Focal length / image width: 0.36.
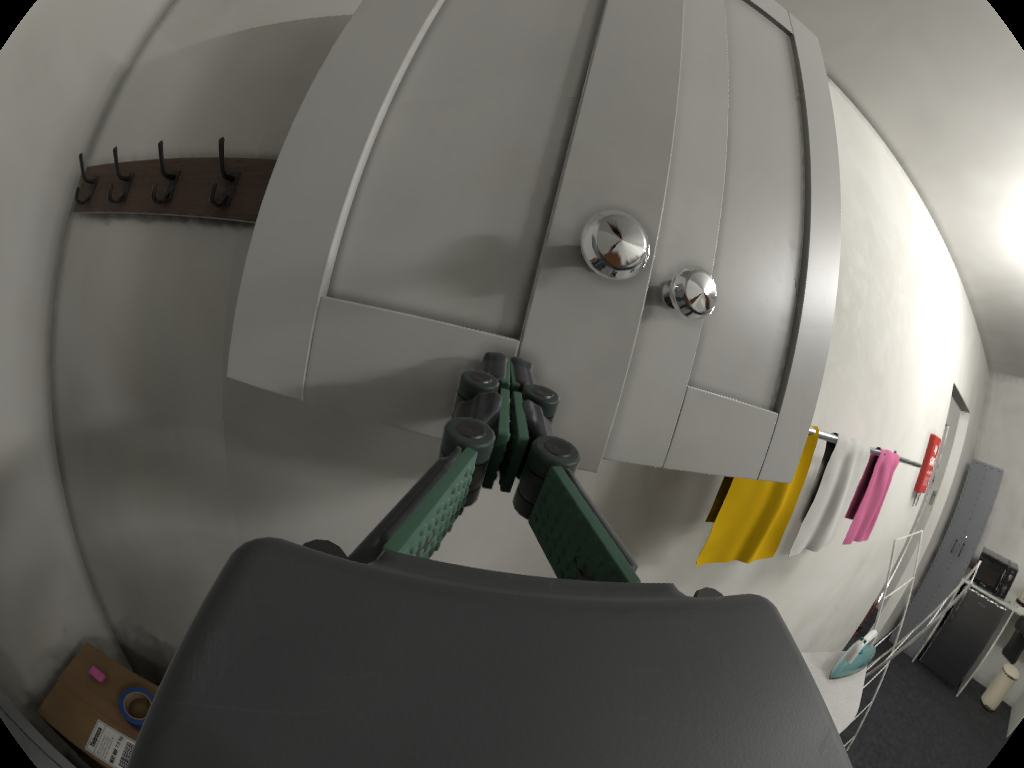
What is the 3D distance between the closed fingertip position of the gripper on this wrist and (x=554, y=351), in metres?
0.040

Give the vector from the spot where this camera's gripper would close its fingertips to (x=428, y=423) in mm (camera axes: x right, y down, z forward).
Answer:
(-41, 17, 23)

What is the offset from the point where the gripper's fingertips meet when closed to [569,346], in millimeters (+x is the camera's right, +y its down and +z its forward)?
(34, -24, 21)

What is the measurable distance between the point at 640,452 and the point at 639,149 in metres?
0.195

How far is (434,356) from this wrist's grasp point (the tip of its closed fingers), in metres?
0.045

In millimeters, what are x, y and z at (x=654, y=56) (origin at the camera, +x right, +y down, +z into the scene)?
(97, -222, 166)

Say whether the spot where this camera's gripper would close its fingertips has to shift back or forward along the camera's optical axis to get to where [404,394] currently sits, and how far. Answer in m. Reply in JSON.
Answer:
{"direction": "forward", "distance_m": 0.020}

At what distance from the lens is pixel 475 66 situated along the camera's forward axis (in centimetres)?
17.2

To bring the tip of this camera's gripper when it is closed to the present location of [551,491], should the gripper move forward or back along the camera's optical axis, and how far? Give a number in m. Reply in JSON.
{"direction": "back", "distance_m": 0.067}

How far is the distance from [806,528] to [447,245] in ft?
2.637

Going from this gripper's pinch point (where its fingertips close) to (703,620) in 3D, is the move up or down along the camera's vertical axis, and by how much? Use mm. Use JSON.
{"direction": "down", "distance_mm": 32}

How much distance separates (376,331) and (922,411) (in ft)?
6.344

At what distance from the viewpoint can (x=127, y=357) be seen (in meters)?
0.398

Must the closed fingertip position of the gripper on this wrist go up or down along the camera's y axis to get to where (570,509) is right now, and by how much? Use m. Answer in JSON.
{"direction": "down", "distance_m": 0.029}

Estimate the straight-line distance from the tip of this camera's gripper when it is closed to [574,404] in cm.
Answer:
4.6

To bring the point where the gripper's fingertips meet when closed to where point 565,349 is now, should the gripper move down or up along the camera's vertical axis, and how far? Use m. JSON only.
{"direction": "up", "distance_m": 0.022}

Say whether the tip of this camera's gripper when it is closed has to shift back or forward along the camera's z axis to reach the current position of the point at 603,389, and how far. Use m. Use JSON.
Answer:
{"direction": "forward", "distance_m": 0.025}

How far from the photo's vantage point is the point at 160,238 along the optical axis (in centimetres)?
38.1

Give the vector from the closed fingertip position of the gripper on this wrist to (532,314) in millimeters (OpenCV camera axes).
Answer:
(15, -40, 18)

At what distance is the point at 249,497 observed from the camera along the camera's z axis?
0.482m
